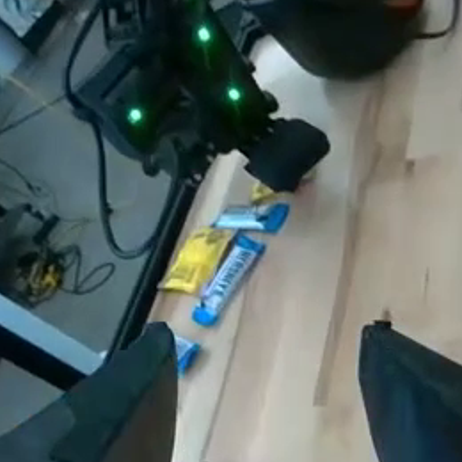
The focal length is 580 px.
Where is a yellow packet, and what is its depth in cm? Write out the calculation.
Pixel: (203, 249)
Endpoints: (182, 290), (213, 228)
Size in pixels = √((213 - 182)² + (290 - 228)²) = 69 px
Real size ≈ 7.4 cm
Distance = focal length · real size / size in pixels = 580 · 7.4 / 69 = 62.2 cm
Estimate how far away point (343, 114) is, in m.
0.593
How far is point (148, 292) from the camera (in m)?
0.623
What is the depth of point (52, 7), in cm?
578.1
